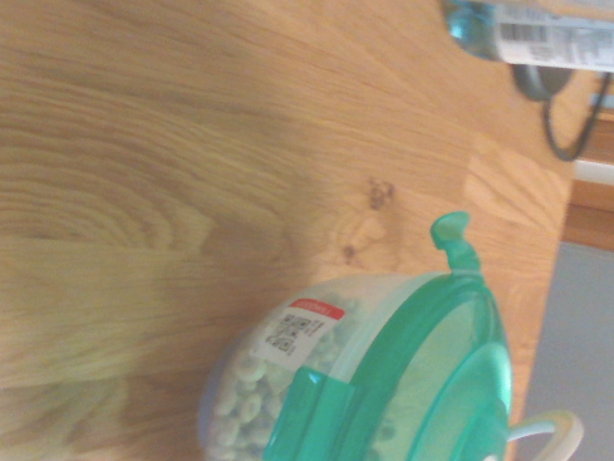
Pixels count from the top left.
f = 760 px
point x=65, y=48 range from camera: 24.3 cm
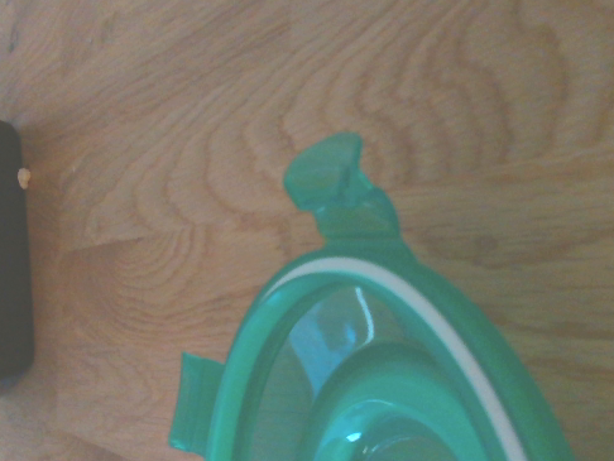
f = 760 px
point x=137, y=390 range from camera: 33.1 cm
